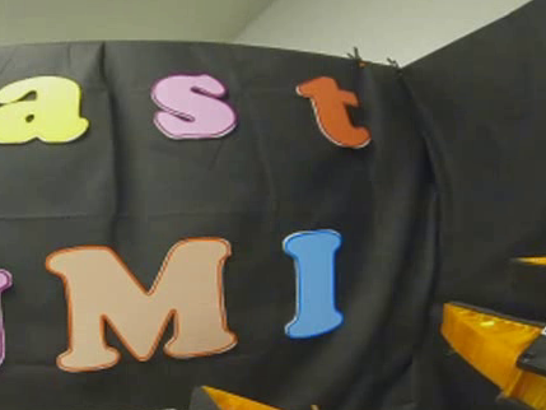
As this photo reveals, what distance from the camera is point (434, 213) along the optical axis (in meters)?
0.949

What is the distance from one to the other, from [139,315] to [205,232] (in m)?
0.218

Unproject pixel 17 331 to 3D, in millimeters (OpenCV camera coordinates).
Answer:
(-437, 258, 577)

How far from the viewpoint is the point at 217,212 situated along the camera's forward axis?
0.793 meters

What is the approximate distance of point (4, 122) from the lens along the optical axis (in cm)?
63.5

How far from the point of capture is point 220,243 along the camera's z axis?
77.6 cm

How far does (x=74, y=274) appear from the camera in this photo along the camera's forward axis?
0.640 metres

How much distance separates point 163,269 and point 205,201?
0.172 meters

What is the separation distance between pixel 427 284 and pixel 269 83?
651mm

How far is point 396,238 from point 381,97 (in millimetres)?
396

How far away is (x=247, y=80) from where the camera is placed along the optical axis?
90.9 cm

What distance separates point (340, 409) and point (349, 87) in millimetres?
878

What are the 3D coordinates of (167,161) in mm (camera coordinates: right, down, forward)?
(-203, -98, 772)

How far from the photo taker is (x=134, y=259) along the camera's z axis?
2.293ft

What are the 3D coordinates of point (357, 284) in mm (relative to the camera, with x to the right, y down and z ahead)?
(194, 185, 873)

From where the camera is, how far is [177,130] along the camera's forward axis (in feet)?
2.606

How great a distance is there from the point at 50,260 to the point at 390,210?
732 mm

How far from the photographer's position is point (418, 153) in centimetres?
99.6
